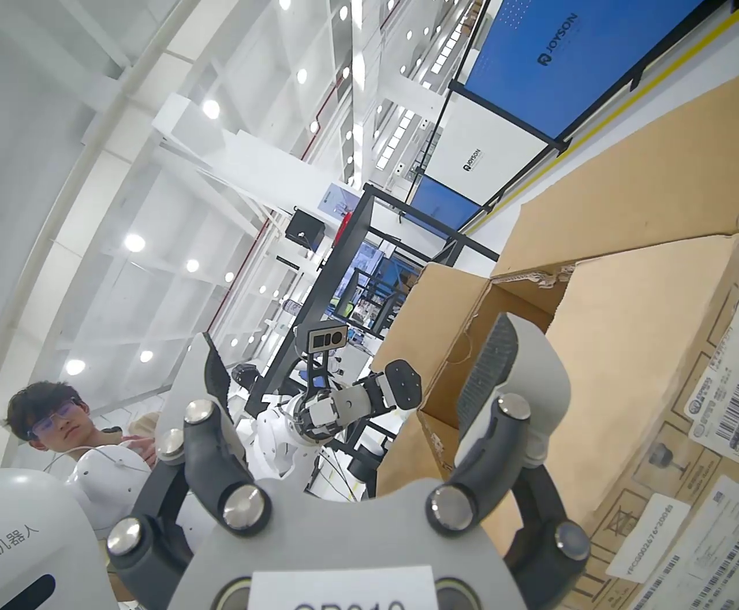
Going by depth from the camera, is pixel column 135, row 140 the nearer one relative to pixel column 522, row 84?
No
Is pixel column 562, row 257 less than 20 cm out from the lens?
No
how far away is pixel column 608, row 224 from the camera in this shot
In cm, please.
21.1
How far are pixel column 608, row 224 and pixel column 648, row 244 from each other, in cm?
5.1
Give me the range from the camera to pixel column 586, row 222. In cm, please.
24.0
